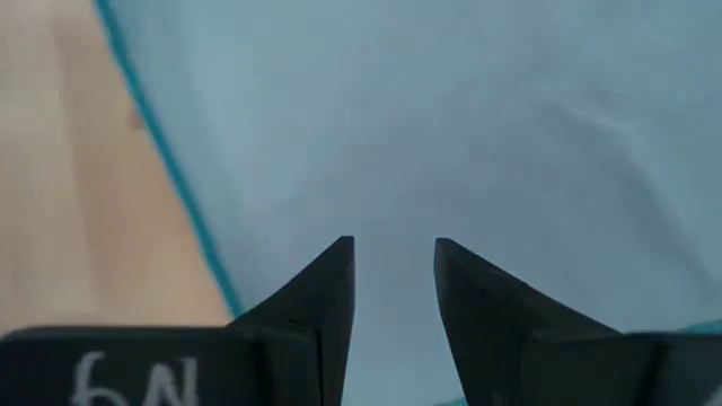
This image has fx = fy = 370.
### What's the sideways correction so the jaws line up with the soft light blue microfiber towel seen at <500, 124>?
right 4 centimeters

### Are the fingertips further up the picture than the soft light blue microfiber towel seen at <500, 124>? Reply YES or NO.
NO

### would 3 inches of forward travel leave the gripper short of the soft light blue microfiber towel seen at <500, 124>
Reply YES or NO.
NO

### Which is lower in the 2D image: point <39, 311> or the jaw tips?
point <39, 311>

